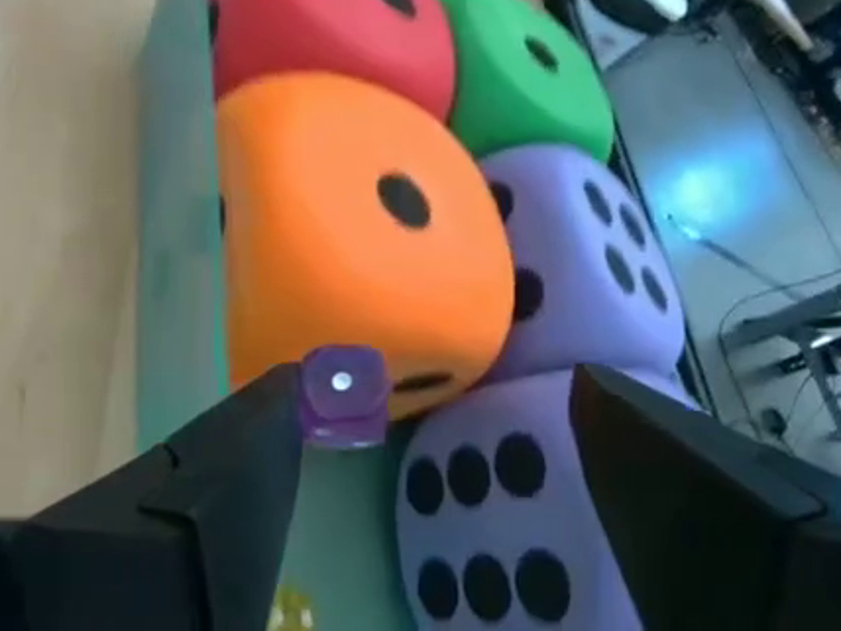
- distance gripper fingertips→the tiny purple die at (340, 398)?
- 17 millimeters
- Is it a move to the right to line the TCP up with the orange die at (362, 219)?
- no
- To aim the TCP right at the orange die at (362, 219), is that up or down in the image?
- up
